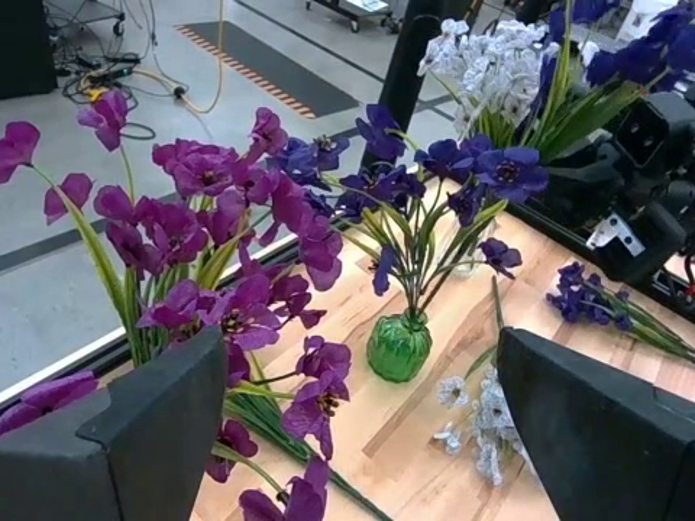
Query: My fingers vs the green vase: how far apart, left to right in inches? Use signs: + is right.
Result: 2.8
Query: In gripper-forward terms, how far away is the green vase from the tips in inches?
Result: 13.8
